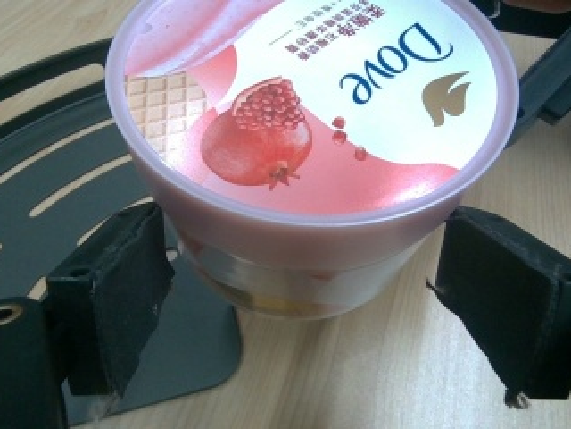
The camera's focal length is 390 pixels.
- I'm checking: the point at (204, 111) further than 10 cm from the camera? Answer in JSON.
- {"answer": false}
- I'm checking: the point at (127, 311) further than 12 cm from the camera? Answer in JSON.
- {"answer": false}
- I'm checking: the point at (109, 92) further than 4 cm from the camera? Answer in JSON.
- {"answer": true}
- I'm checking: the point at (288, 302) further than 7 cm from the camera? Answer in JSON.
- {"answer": true}
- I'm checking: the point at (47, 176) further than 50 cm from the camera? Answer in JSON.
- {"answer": false}
